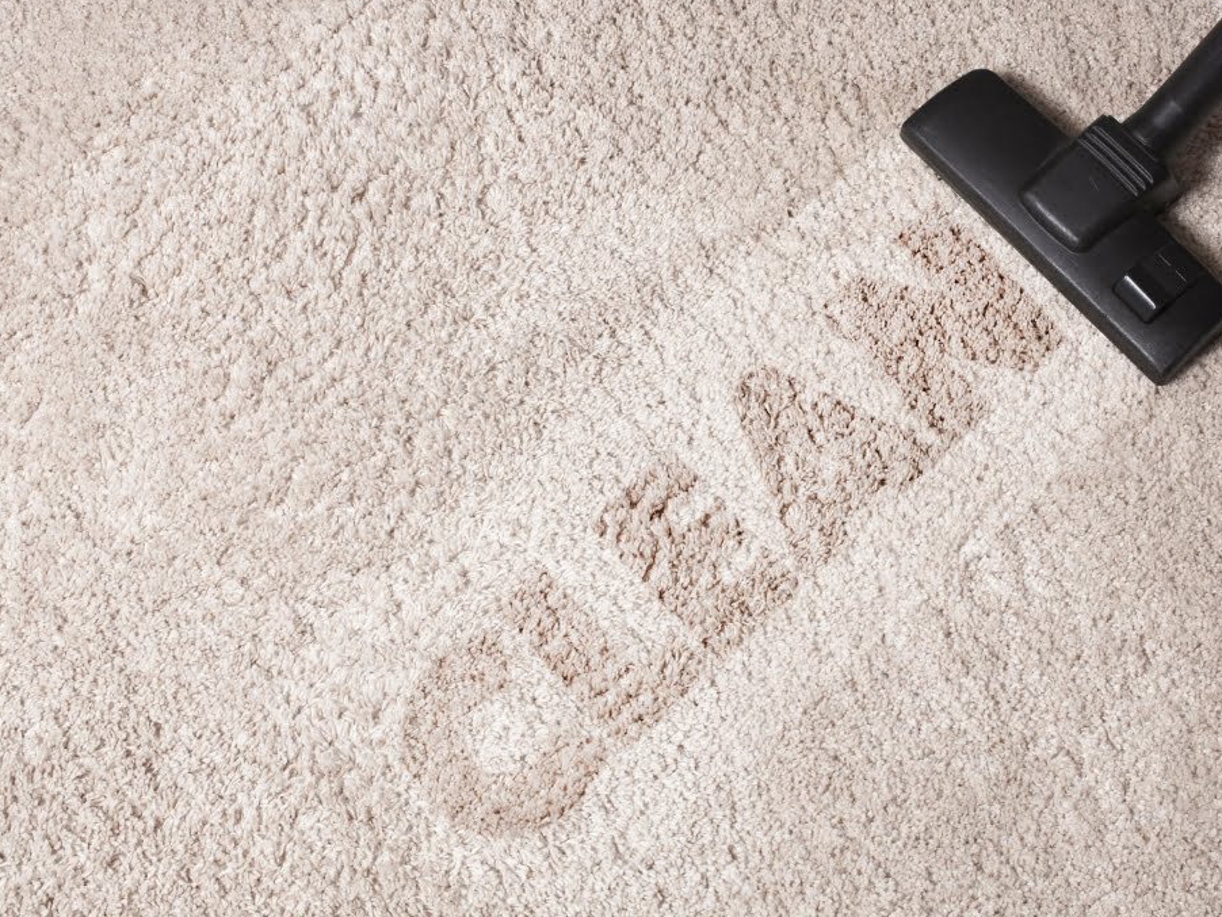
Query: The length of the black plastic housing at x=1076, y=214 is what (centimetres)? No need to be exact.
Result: 26 cm end to end.
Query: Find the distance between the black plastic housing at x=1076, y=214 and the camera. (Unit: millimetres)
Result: Roughly 1201 mm.
